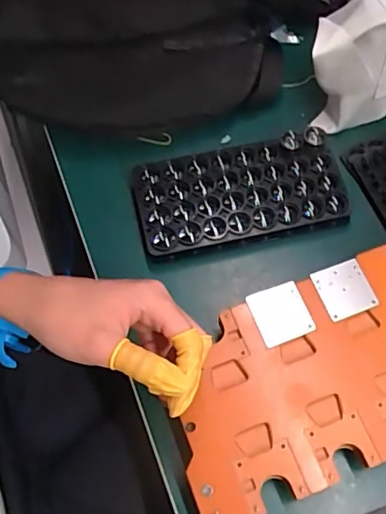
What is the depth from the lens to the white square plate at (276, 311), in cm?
45.0
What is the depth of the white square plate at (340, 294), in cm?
45.9
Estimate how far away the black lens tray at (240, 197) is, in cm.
51.5
